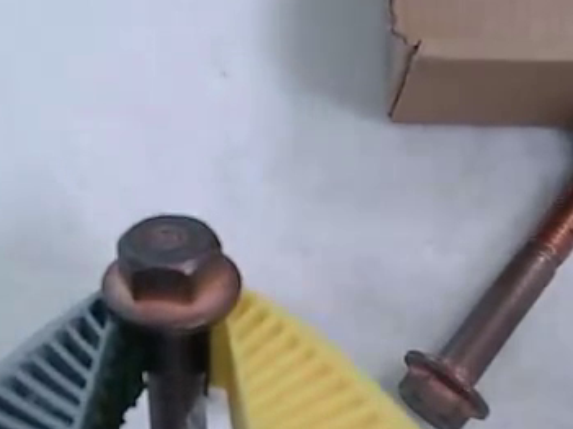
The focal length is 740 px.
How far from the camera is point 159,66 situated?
0.216m

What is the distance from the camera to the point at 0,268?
19.5 cm

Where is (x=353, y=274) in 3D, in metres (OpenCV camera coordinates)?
(0.017, 0.016, 0.197)

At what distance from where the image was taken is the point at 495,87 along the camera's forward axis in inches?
7.30

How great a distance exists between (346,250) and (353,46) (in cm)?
6.2

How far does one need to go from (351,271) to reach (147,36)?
93 mm

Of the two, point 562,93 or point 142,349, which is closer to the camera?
point 142,349

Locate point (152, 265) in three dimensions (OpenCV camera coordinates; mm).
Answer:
(-20, 8, 110)

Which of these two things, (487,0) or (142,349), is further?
(487,0)

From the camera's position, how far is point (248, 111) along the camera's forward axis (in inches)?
8.36

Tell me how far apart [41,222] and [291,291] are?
0.071 metres

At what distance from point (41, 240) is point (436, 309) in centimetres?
10.6

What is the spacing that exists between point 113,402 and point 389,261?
10.9cm

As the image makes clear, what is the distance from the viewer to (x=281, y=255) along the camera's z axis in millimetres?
199

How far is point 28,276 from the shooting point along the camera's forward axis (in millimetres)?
194

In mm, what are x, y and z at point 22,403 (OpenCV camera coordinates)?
(-34, 24, 93)

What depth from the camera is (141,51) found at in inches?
8.56

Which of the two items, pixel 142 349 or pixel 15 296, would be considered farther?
pixel 15 296

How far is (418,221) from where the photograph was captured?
201 mm

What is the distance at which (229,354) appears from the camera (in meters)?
0.109

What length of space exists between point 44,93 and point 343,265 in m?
0.101
